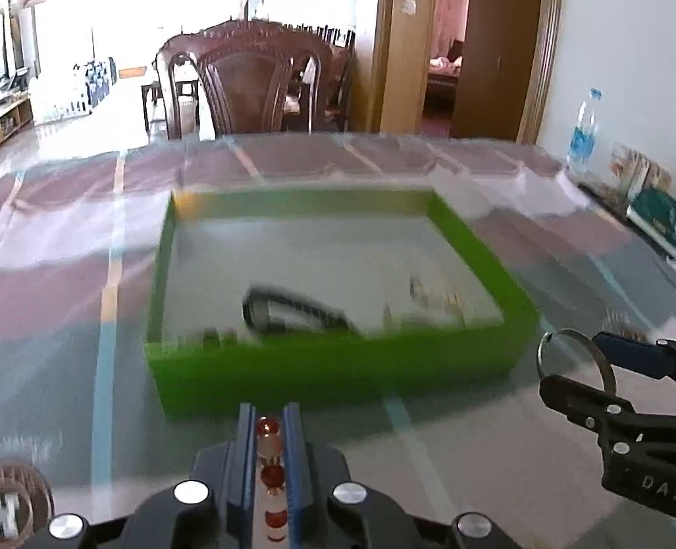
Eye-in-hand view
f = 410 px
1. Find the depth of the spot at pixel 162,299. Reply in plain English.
About 27.1 cm from the camera.
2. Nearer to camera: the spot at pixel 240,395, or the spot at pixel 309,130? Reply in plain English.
It looks like the spot at pixel 240,395 is nearer.
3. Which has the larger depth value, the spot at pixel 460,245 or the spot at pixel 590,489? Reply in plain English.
The spot at pixel 460,245 is further.
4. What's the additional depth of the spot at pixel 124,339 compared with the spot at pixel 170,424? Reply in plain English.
Around 5.3 cm deeper.
